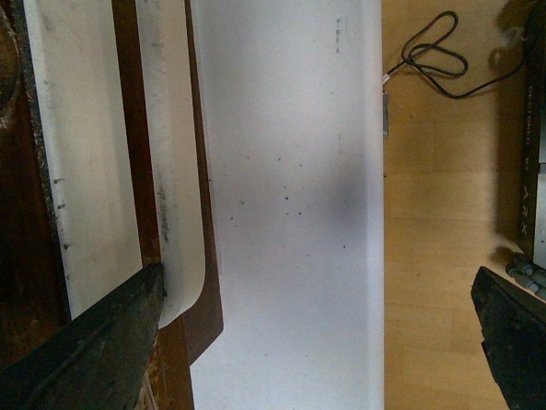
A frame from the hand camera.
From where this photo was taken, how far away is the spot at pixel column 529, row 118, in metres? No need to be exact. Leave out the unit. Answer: 0.79
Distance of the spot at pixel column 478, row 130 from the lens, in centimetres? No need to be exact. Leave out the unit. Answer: 86
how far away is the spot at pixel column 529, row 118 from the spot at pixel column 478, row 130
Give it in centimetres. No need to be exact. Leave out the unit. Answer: 11
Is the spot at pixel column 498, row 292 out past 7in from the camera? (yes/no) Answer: no
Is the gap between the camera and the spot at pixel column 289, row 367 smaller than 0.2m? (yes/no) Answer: no
